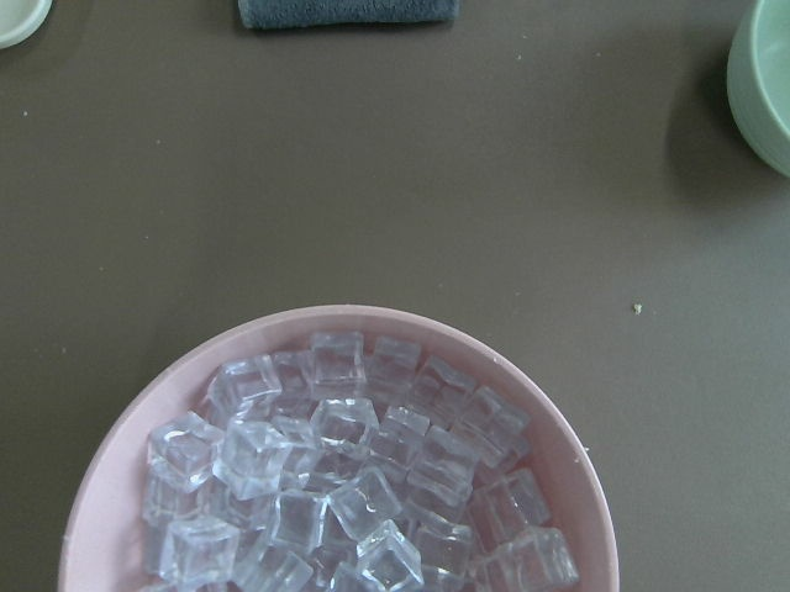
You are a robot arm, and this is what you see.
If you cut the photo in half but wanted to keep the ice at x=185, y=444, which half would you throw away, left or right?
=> Right.
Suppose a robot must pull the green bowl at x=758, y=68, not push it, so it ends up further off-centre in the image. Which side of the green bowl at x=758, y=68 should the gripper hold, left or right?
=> Right.
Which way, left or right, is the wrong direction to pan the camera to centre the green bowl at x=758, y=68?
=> Left.
